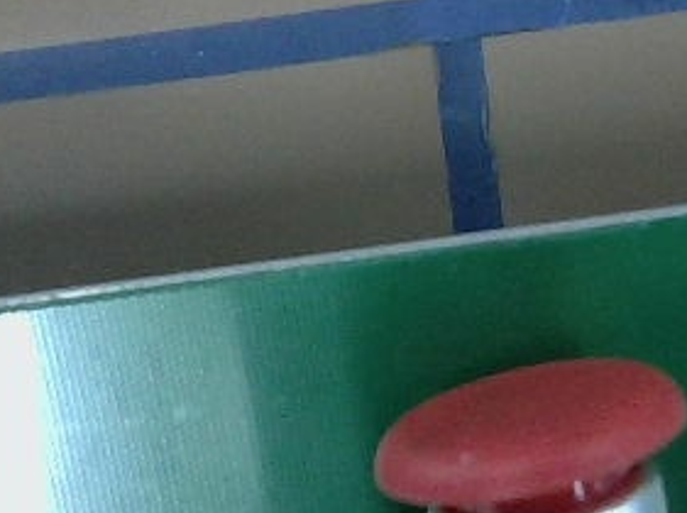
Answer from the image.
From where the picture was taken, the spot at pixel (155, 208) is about 9 inches away.
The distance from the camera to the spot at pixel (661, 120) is 9 inches.
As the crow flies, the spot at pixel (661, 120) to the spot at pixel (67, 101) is 5 inches.
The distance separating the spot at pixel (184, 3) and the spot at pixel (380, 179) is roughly 2 inches.
